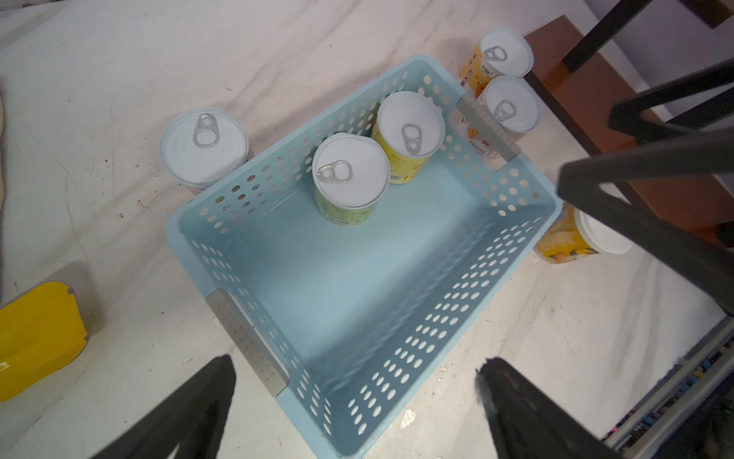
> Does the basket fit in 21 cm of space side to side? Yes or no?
No.
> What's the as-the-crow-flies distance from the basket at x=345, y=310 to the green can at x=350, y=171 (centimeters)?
About 13.4 cm.
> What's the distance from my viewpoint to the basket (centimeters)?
About 27.2 cm.
